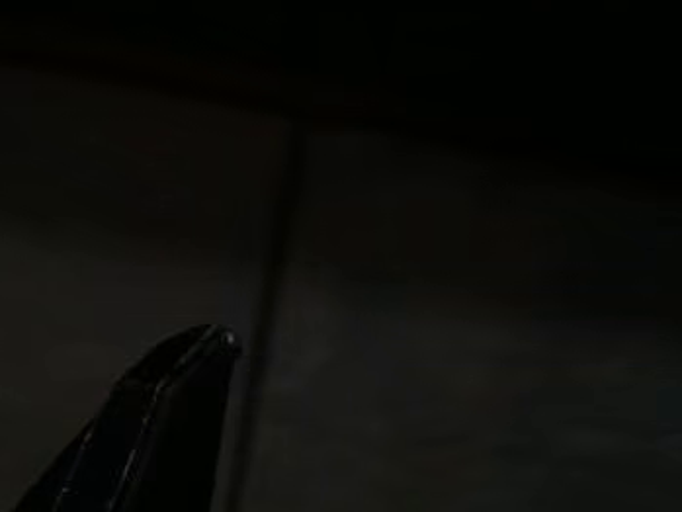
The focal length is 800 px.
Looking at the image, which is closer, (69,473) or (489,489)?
(69,473)

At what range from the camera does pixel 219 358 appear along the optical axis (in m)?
0.107

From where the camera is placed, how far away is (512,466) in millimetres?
228

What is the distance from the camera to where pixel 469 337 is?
0.201 meters

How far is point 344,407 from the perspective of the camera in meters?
0.217

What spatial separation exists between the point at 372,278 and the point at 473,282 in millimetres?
25

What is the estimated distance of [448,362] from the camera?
20.6cm

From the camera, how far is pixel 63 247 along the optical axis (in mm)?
187

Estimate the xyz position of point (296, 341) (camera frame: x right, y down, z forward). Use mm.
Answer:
(-11, 21, 203)

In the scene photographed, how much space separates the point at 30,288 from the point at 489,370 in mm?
115

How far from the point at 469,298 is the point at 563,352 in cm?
3.0

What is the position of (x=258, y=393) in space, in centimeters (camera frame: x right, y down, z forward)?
(-2.1, 3.6, 21.4)

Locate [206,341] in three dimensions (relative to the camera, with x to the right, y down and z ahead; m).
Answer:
(-0.017, 0.011, 0.105)

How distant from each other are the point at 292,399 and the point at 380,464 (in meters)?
0.036

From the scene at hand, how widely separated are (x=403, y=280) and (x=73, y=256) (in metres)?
0.077

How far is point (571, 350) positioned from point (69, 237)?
125 mm

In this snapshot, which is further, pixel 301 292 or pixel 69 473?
pixel 301 292

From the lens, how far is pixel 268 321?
200 millimetres

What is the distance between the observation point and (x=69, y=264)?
18.9 centimetres

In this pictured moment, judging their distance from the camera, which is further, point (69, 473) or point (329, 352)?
point (329, 352)

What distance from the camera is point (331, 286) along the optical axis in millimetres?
193
